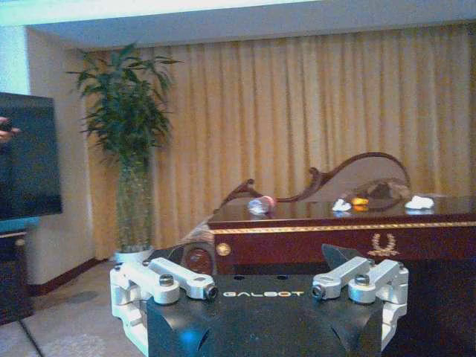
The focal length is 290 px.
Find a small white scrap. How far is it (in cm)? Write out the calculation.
Position in the image: (419, 202)
Endpoints: (407, 202), (433, 202)
Span in the image = 433 - 407 = 26 px
Real span: about 8.9 cm
Distance from the camera = focal length * real span / span in the image = 290 * 8.9 / 26 = 99.3 cm
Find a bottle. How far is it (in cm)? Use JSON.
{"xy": [260, 206], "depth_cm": 109.4}
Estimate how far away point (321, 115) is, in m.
3.042
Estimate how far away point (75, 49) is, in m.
3.058
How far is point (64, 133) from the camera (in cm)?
287.2
